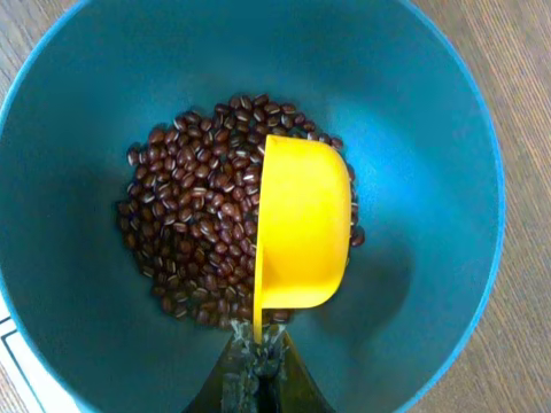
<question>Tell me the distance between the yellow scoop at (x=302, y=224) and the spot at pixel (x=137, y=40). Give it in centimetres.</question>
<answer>Around 9.2 cm</answer>
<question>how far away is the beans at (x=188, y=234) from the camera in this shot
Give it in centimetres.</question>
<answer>Around 17.2 cm</answer>
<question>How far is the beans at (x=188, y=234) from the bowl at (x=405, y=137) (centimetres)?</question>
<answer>Around 10.6 cm</answer>
